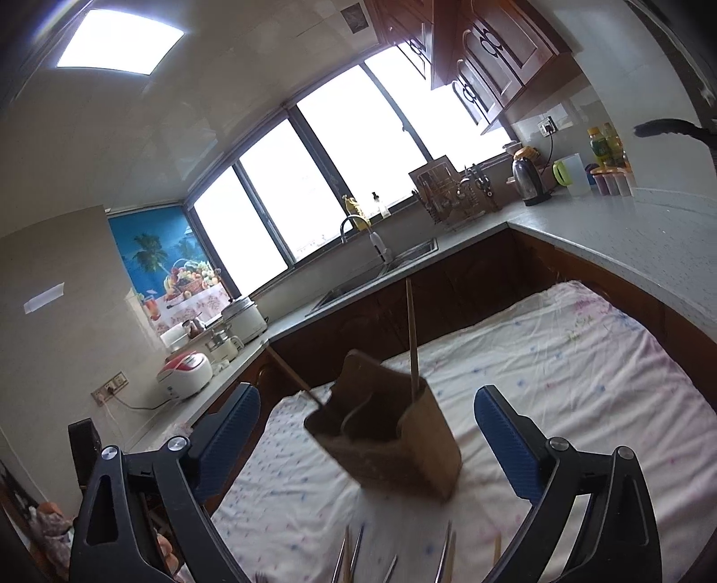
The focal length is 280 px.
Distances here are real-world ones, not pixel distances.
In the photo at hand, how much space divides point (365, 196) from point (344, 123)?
0.57 m

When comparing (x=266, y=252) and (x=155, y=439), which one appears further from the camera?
(x=266, y=252)

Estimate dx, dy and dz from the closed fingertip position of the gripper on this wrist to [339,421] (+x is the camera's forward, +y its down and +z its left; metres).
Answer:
(0.184, 0.102, 0.031)

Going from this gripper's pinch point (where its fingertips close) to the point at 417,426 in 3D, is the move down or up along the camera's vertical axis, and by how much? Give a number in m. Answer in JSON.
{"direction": "down", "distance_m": 0.073}

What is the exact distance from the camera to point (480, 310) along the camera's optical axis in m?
1.23

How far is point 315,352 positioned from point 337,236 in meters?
0.83

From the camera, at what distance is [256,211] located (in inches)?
77.59

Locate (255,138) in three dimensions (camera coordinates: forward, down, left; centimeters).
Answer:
(176.3, -133.5, 85.8)

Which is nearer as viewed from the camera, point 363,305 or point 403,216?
point 363,305

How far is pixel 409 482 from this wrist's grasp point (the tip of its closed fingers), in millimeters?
205

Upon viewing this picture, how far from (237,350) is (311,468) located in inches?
53.33

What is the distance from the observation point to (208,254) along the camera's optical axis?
7.033 feet

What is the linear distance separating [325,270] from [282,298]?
1.463 feet

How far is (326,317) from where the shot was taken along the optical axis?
141.3 centimetres

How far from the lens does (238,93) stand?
119.9cm

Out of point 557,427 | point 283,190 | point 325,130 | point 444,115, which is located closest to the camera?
point 557,427

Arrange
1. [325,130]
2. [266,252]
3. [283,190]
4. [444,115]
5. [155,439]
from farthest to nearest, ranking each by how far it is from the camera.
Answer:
[266,252] → [283,190] → [325,130] → [444,115] → [155,439]

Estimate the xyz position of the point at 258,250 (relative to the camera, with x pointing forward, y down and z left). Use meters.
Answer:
(2.108, -0.466, 0.860)

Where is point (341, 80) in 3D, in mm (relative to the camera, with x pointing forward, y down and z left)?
(1487, -1639, 158)

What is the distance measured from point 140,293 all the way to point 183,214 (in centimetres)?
97.8

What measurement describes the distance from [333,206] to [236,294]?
1.15m

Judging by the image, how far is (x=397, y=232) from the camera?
5.663 ft

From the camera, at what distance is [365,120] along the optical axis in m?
1.60

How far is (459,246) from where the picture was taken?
1.15 meters

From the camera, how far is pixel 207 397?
1.02 metres

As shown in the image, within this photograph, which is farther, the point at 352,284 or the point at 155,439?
the point at 352,284

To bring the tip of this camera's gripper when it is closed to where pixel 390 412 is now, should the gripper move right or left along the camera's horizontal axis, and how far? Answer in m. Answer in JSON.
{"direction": "right", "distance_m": 0.029}
